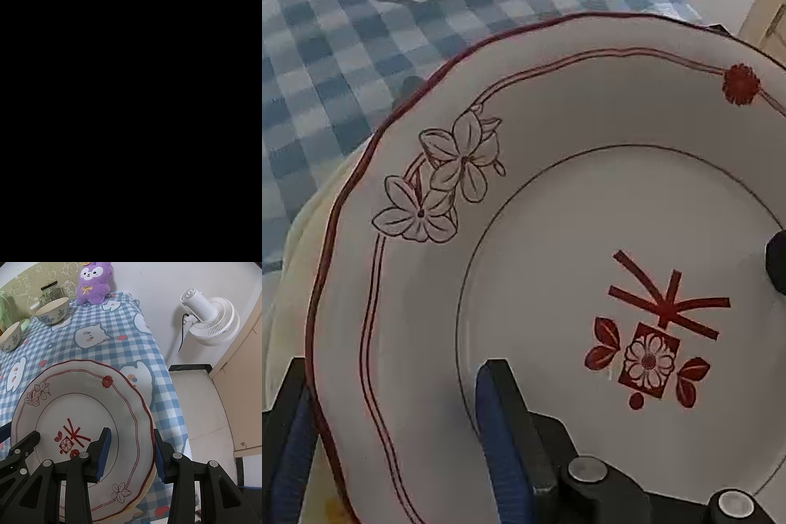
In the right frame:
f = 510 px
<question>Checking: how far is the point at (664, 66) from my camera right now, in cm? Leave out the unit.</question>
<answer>14</answer>
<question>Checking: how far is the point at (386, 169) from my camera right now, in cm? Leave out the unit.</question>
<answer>12</answer>
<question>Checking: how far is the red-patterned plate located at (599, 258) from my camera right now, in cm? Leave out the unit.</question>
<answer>14</answer>
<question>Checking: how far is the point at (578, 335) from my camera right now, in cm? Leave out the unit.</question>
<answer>14</answer>
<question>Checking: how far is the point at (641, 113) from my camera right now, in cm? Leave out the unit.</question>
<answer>15</answer>
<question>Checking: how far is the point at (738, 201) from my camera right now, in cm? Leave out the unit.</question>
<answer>15</answer>
